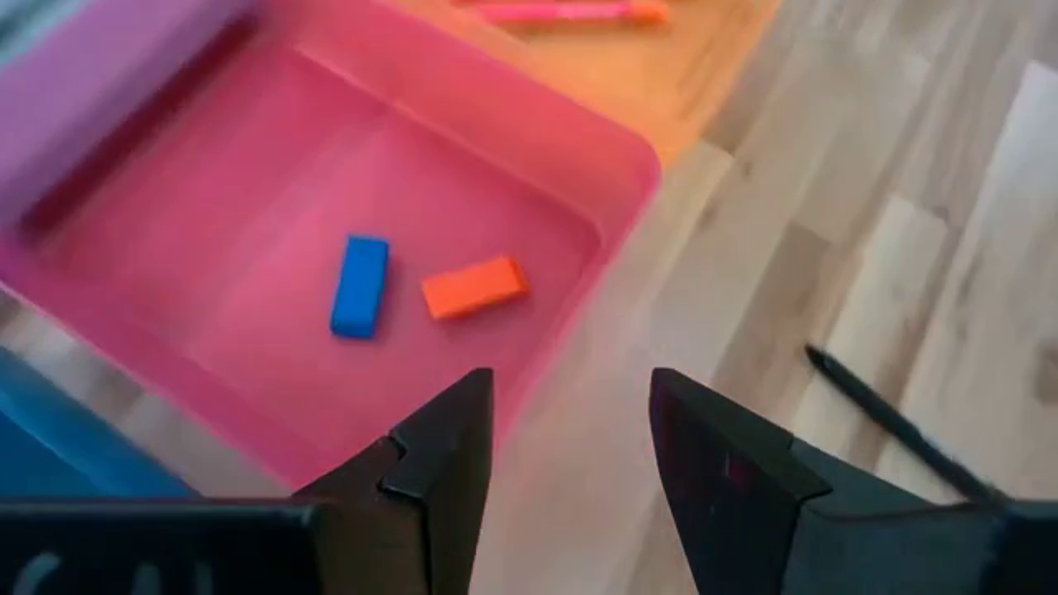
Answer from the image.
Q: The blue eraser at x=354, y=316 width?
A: 2.1 cm
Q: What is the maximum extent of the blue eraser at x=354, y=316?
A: 4.9 cm
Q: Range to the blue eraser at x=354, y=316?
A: 25.1 cm
